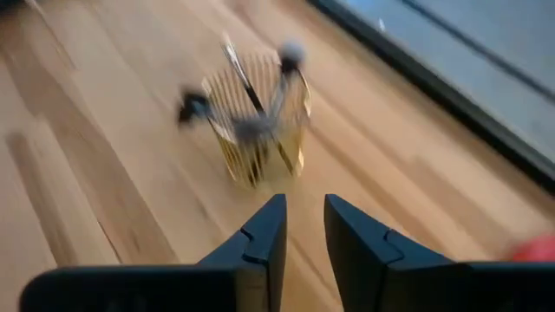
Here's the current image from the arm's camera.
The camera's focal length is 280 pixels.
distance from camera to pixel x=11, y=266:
0.246 metres
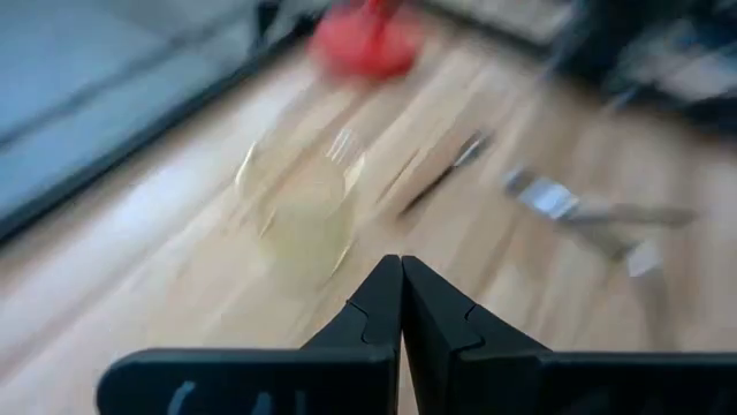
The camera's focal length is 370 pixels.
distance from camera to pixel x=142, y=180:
0.363 metres
